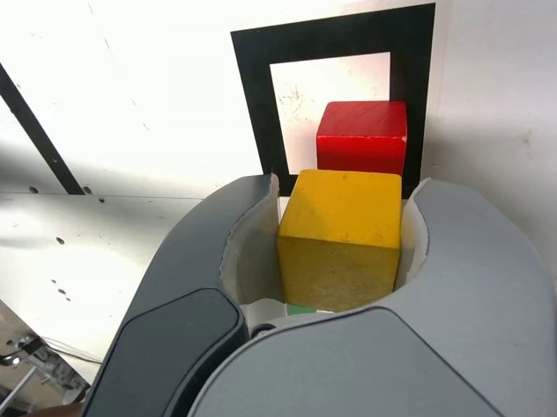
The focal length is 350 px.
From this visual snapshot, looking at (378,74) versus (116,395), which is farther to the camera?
(378,74)

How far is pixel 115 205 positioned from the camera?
294 millimetres

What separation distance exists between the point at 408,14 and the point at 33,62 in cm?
23.0

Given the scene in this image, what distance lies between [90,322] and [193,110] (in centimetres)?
39.9

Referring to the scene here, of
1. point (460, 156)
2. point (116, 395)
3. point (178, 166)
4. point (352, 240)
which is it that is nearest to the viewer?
point (116, 395)

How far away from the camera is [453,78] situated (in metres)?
0.165

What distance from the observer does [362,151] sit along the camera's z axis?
0.157 m

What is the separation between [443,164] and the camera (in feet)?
0.634

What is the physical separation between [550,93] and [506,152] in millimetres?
33

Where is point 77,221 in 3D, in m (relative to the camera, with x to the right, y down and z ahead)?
(-0.192, 0.012, 0.325)

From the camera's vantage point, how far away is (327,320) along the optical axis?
0.209ft

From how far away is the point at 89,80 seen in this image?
0.724 ft

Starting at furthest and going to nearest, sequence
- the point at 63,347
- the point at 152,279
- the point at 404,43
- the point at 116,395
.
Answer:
the point at 63,347 > the point at 404,43 > the point at 152,279 > the point at 116,395

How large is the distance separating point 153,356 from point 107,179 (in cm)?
24.4

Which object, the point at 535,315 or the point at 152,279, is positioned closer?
the point at 535,315

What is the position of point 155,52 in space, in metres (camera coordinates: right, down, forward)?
(-0.071, -0.090, 0.196)

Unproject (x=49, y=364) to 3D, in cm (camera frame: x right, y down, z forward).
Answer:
(-206.4, 141.2, 305.6)

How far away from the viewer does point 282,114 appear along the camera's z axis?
20.0 cm

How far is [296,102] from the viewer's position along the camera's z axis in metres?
0.193

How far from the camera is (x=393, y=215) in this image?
115 mm

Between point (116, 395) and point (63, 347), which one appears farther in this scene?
point (63, 347)

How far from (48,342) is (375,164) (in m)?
0.658
